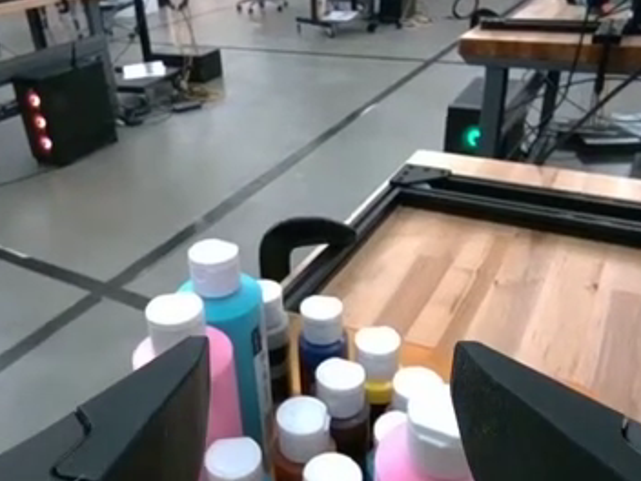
**Question:** How far is the spot at (226, 99) from me, looking through this camera (centimetres)? Answer in a sentence.
**Answer:** Relative to the camera, the spot at (226, 99) sits at a depth of 394.7 centimetres.

**Question:** What's the 3D distance the spot at (284, 387) to the spot at (585, 343) (centimetres)? Answer in a sentence.
**Answer:** The segment joining the spot at (284, 387) and the spot at (585, 343) has a length of 25.7 centimetres.

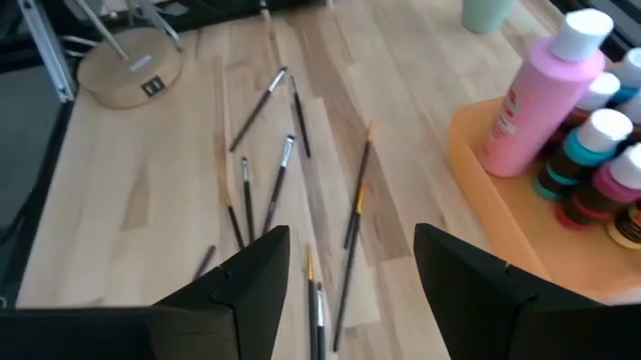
**Question:** How far is the spot at (501, 239) from me, looking through this camera (centimetres)? Answer in a sentence.
**Answer:** Relative to the camera, the spot at (501, 239) sits at a depth of 28.4 centimetres.

**Question:** What's the 3D distance the spot at (486, 332) to the spot at (307, 198) (centimetres)? Answer in a sentence.
**Answer:** The segment joining the spot at (486, 332) and the spot at (307, 198) has a length of 29.2 centimetres.

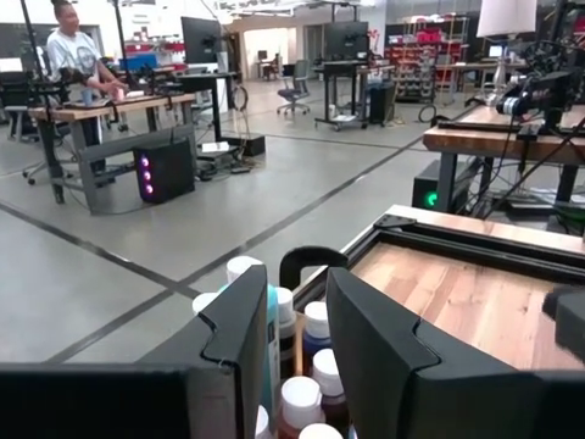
**Question:** How far is the spot at (0, 421) from me, looking through this camera (centimetres)? Answer in a sentence.
**Answer:** Relative to the camera, the spot at (0, 421) sits at a depth of 3.4 centimetres.

**Question:** What's the 3D distance the spot at (0, 421) to the spot at (502, 321) (centimetres)? Answer in a sentence.
**Answer:** The segment joining the spot at (0, 421) and the spot at (502, 321) has a length of 54.9 centimetres.

